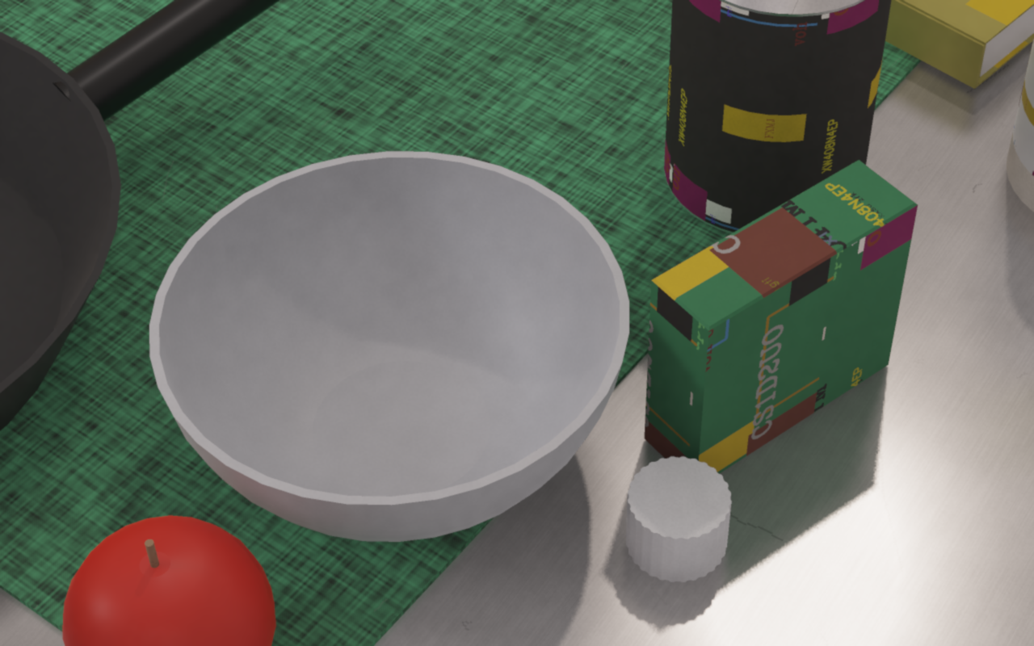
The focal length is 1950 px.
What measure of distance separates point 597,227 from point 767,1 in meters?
0.12

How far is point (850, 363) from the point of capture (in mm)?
647

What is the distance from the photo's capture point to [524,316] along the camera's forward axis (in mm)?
656

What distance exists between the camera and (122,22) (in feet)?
2.62

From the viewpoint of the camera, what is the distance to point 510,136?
746mm

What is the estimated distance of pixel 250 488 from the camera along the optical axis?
56.8 centimetres

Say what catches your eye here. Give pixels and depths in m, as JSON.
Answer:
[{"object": "bowl", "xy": [390, 342], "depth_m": 0.667}, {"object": "box", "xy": [776, 318], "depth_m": 0.596}]

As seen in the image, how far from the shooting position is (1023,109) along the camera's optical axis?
0.70 metres

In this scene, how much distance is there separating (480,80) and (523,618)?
0.25m

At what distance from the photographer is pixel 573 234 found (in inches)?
24.94

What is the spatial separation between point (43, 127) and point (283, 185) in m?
0.12

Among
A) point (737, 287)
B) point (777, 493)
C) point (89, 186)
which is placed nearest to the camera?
point (737, 287)

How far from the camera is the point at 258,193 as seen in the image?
2.101ft

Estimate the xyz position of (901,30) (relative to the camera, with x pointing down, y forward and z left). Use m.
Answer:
(-0.116, 0.770, -0.152)

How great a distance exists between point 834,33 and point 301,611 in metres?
0.25

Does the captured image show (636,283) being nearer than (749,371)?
No

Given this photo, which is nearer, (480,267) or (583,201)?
(480,267)

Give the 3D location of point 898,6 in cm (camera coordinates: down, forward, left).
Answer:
(-12.4, 76.4, -15.0)
